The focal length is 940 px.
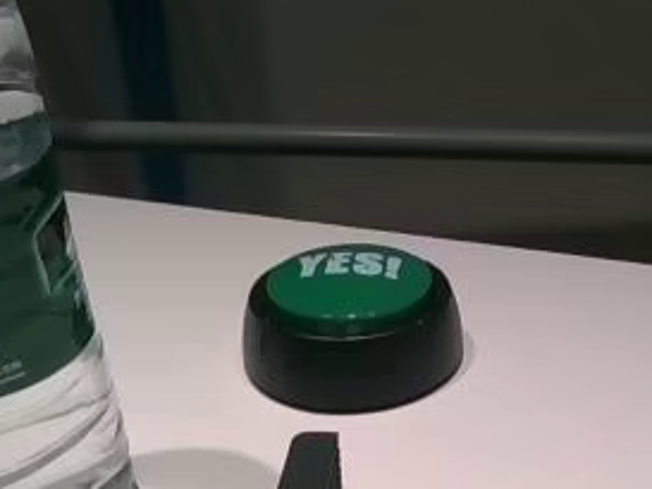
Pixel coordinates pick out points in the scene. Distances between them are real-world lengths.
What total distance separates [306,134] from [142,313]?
1.281ft

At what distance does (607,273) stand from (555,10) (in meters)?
0.471

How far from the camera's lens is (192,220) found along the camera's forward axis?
52.2cm

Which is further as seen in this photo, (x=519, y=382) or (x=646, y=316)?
(x=646, y=316)

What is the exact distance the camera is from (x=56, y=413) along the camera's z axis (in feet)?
0.819

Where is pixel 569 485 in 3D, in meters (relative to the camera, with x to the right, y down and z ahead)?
(0.080, 0.079, 0.297)

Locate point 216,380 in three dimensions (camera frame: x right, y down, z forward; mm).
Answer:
(-42, 54, 375)

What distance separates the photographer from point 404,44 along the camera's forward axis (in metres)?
0.901

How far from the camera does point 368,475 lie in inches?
12.28

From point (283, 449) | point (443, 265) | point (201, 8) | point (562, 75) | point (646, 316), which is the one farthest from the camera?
point (201, 8)

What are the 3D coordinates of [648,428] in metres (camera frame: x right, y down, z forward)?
(0.115, 0.065, 0.320)

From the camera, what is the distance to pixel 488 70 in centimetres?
88.5

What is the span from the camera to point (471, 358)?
1.224 ft

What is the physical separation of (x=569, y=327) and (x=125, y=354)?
184 millimetres

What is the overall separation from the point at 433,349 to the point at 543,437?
0.055 m

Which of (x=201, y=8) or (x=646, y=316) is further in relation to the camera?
(x=201, y=8)

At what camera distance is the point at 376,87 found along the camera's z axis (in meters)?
0.931

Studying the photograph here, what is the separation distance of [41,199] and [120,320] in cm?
19.6

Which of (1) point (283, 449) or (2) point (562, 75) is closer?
(1) point (283, 449)

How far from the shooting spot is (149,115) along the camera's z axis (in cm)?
103.4

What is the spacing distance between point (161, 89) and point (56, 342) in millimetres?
791

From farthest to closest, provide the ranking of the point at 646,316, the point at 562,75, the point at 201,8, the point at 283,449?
the point at 201,8, the point at 562,75, the point at 646,316, the point at 283,449

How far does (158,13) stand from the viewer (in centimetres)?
97.6
